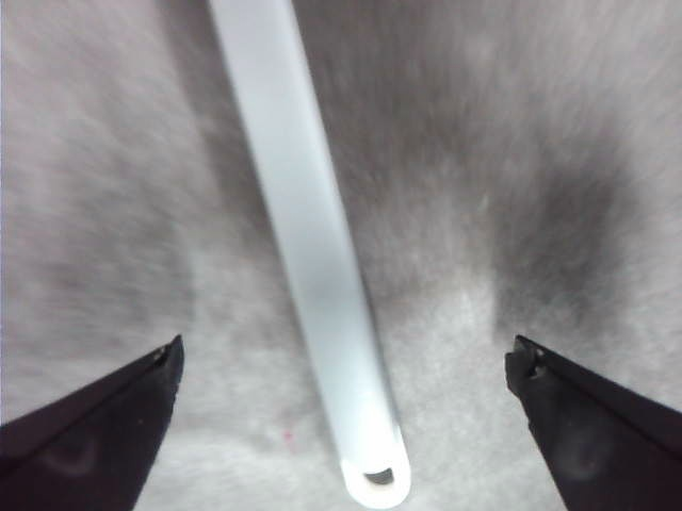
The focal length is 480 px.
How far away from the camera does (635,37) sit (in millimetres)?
146

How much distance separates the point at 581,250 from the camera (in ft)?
0.49

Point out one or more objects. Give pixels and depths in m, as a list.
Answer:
- grey handle (309,244): 0.134 m

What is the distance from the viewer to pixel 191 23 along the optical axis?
0.472 ft

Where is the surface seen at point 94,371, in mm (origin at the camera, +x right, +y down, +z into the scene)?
(-78, 35, 149)

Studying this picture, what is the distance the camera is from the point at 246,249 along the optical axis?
14.7 centimetres

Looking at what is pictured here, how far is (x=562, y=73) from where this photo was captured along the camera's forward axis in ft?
0.48

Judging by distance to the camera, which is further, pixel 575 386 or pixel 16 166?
pixel 16 166

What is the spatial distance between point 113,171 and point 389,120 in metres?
0.08

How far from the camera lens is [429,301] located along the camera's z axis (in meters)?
0.15

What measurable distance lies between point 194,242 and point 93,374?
0.169 ft

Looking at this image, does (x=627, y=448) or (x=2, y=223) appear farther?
(x=2, y=223)

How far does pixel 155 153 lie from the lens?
145 millimetres

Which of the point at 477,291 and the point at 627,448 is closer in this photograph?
the point at 627,448

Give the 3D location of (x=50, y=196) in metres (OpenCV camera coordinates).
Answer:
(-0.090, -0.018, 0.146)

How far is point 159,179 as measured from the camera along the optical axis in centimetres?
14.6

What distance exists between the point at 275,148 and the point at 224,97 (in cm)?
3.2

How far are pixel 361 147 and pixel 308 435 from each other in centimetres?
9.1
